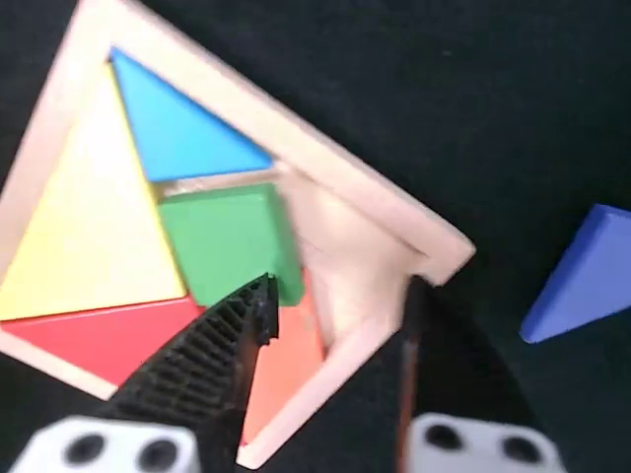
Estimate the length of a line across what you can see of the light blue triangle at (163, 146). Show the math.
Actual span: about 2.6 cm
Endpoints: (145, 174), (195, 102)
Span in the image = sqrt((195 - 145)^2 + (174 - 102)^2) = 88 px
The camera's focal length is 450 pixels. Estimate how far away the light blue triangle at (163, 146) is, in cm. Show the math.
Depth = focal length * actual span / span in the image = 450 * 2.6 / 88 = 13.3 cm
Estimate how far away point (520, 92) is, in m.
0.12
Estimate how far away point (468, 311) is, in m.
0.15
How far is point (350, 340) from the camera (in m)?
0.16
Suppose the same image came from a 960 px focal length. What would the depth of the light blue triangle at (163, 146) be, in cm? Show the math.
Depth = focal length * actual span / span in the image = 960 * 2.6 / 88 = 28.4 cm
